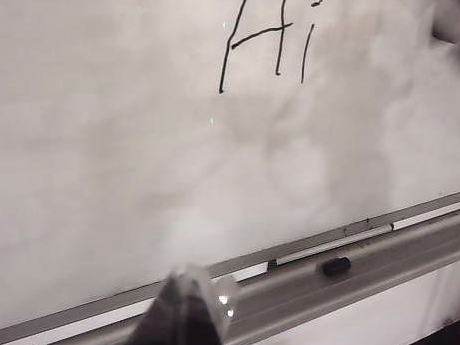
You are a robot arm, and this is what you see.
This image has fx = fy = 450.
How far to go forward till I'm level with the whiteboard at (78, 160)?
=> 14.5 centimetres
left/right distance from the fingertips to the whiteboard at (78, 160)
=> left 10.3 centimetres
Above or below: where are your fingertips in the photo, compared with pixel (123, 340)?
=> above
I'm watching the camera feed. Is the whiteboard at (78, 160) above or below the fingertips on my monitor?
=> above
